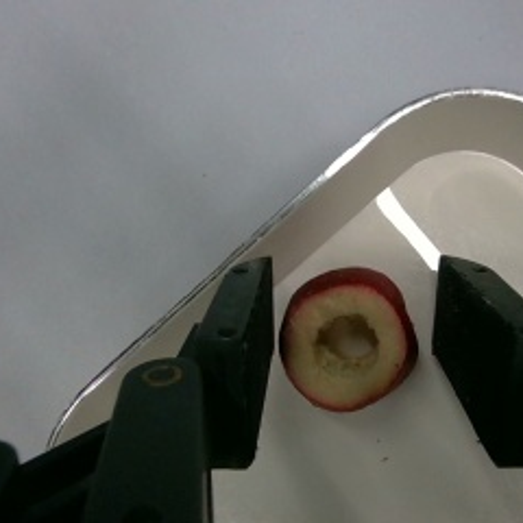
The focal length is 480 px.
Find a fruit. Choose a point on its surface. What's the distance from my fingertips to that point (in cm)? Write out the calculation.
Where the fingertips would meet: pixel (352, 288), depth ≈ 11.2 cm
Fruit: pixel (349, 343), depth ≈ 10.0 cm
Ahead = object depth − fingertip depth = 10.0 − 11.2 = -1.2 cm
Right of the fingertips ≈ -0.2 cm
Down from the fingertips ≈ 1.1 cm
Distance = √(ahead² + right² + down²) = √((-1.2)² + (-0.2)² + 1.1²) = 1.6 cm
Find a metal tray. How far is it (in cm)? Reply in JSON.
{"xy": [478, 179], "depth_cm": 11.7}
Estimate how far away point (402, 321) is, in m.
0.096
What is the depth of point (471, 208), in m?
0.117
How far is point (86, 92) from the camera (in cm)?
14.3
